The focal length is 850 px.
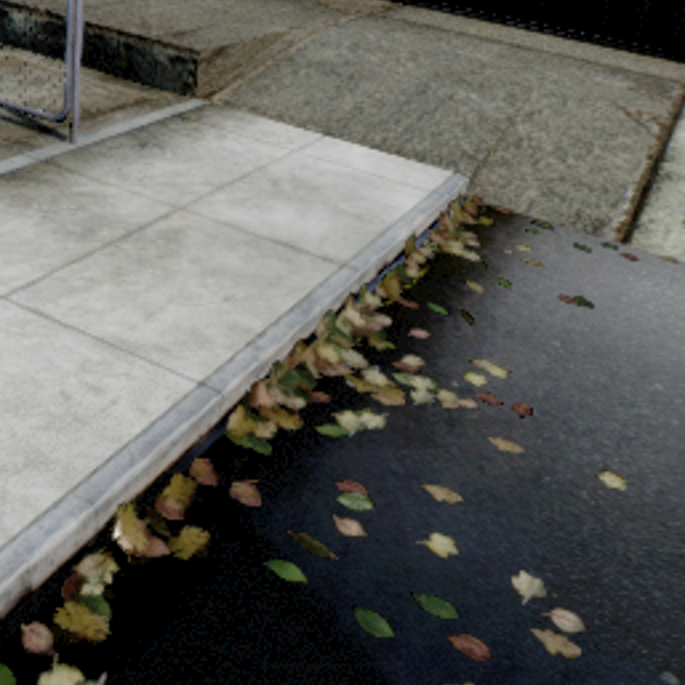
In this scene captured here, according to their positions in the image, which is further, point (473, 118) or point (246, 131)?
point (473, 118)

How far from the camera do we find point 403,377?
5126 millimetres

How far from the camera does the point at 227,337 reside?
15.6 feet

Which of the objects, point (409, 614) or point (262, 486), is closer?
point (409, 614)

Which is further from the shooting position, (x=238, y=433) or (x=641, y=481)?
(x=641, y=481)

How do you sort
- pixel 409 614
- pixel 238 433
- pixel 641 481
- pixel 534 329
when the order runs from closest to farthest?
pixel 409 614 < pixel 238 433 < pixel 641 481 < pixel 534 329

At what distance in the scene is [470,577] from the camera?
383 cm

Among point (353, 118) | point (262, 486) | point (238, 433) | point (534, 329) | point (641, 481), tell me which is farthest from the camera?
point (353, 118)

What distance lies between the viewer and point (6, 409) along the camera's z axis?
3.84 metres

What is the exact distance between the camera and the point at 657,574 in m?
4.09

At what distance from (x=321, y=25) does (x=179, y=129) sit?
382 cm

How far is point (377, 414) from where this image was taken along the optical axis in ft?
15.6

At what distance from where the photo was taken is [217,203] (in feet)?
21.0

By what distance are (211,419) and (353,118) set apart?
5.22 meters

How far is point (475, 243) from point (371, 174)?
1.17 meters

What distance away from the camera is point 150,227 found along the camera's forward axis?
5825 mm

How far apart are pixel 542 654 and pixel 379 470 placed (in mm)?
1158

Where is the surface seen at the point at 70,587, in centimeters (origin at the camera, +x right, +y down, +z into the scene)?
(-107, 95, 326)

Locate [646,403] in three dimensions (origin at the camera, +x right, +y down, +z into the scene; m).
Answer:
(1.80, 0.36, 5.40)

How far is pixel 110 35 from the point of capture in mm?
8845

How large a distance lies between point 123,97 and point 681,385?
583cm

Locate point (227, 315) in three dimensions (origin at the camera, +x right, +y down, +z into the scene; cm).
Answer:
(-69, -16, 497)

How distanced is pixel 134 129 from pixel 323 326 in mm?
3490
